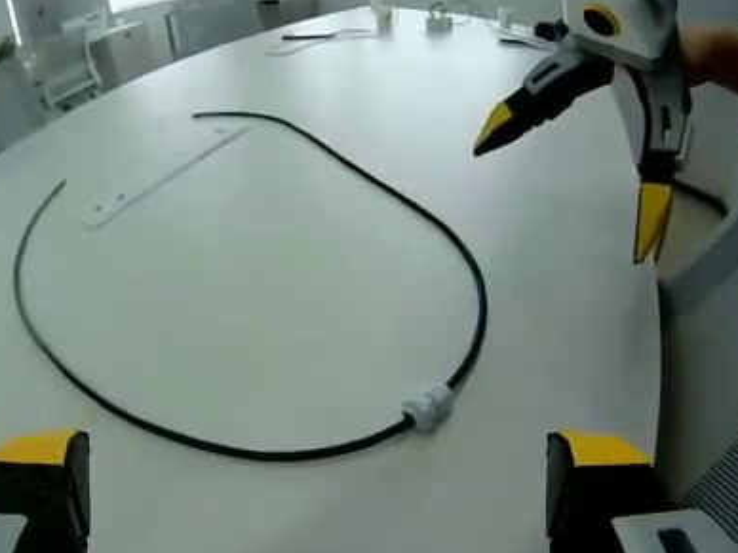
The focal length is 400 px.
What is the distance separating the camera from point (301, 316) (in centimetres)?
30.9

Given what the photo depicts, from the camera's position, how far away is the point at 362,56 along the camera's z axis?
918 millimetres

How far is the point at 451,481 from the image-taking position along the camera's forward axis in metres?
0.216

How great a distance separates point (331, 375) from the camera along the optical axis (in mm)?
272

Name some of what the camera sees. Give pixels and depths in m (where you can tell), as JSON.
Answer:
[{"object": "gland", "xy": [427, 409], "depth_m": 0.236}, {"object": "black cable", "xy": [272, 458]}]

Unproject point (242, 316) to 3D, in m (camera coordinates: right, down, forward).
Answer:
(-0.099, 0.032, 0.306)

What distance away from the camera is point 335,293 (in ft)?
1.071

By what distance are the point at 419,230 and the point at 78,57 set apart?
11.944ft

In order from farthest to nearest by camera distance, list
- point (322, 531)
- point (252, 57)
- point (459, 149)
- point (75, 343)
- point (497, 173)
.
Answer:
1. point (252, 57)
2. point (459, 149)
3. point (497, 173)
4. point (75, 343)
5. point (322, 531)

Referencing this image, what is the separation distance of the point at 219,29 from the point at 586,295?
295.9 cm

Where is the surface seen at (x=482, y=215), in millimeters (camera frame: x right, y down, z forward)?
(120, -63, 409)

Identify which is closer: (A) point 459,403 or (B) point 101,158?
(A) point 459,403

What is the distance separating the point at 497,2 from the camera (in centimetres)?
192.1

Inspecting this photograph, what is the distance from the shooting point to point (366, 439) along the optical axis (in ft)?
0.755

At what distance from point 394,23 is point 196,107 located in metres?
1.080

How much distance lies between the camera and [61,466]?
6.6 centimetres

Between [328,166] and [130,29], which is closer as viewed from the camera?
[328,166]

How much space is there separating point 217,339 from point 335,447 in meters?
0.127
